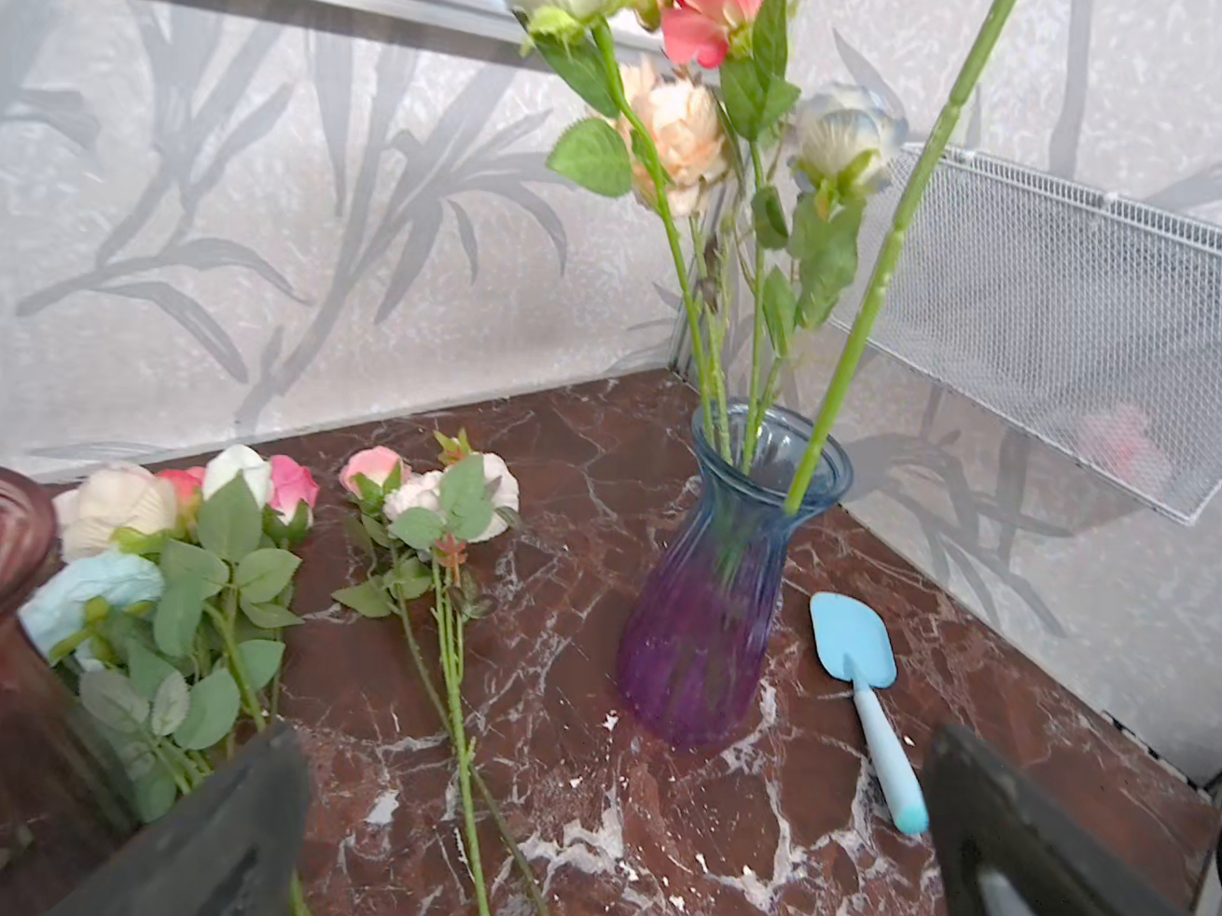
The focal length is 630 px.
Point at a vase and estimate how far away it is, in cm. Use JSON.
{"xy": [701, 622], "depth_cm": 40.9}
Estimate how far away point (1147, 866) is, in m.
0.456
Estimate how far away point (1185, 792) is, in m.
0.517
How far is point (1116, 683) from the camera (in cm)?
62.1
